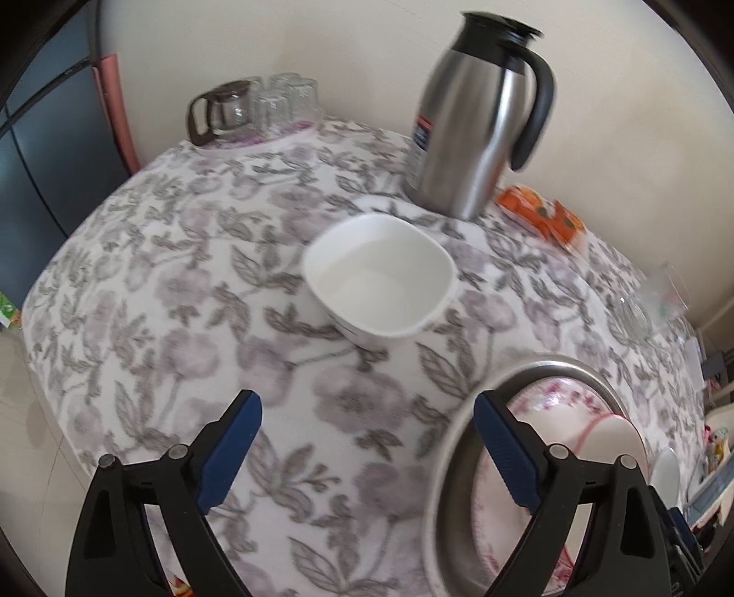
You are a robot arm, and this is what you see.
How far does point column 401, row 103 lie from the point of view of this shot?
[A] 25 cm
[B] 15 cm
[C] 43 cm
[C]
Could you estimate how far point column 464, row 456 is from the camera?
[A] 8 cm
[B] 15 cm
[B]
Tell me the distance between the camera and point column 450, row 277.
[A] 21 cm
[B] 14 cm
[A]
Give an estimate of the distance between point column 401, row 103 and point column 422, row 78.
[A] 3 cm
[B] 7 cm
[C] 2 cm
[D] 15 cm
[B]
